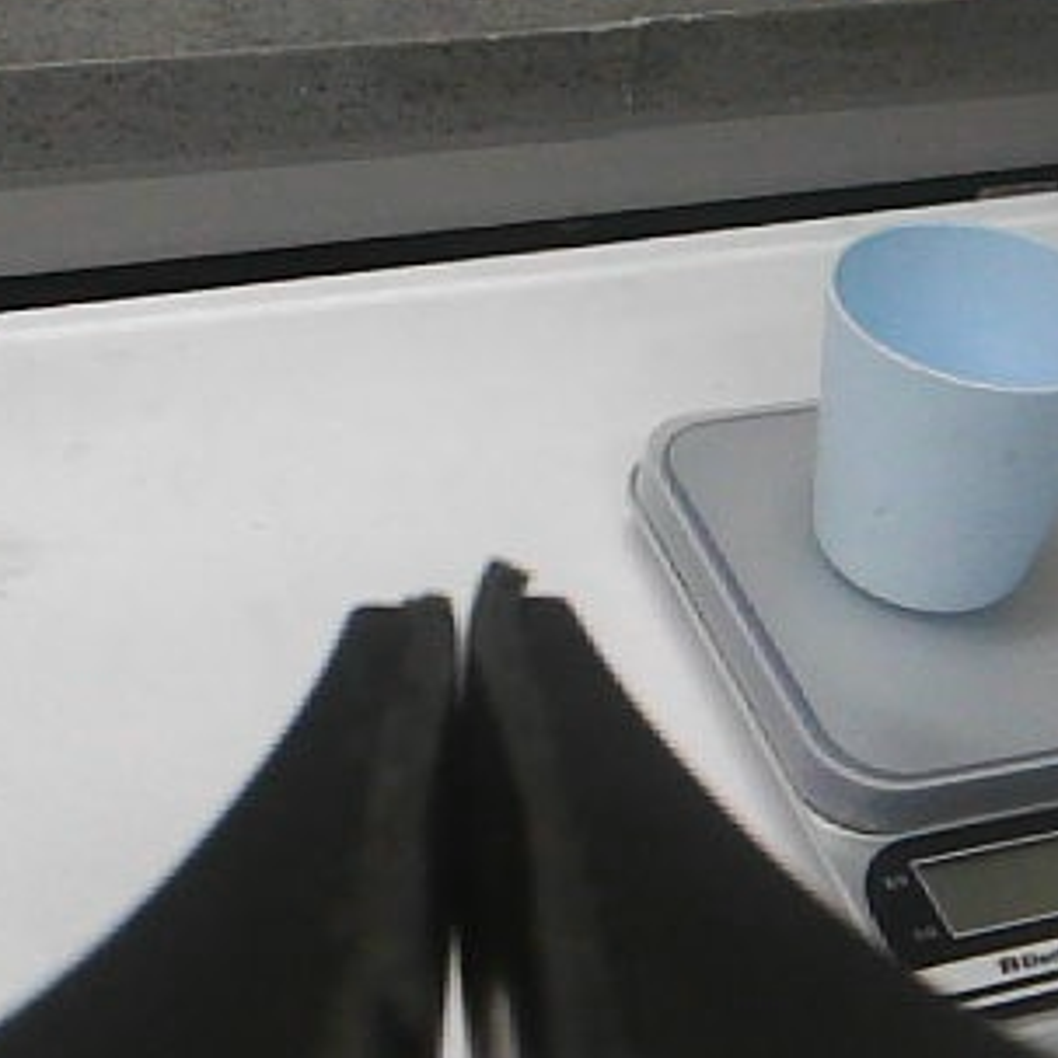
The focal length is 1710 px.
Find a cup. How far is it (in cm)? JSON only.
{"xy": [979, 350], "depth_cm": 45.6}
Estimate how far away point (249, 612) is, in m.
0.49
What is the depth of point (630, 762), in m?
0.10
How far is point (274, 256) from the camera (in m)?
0.64
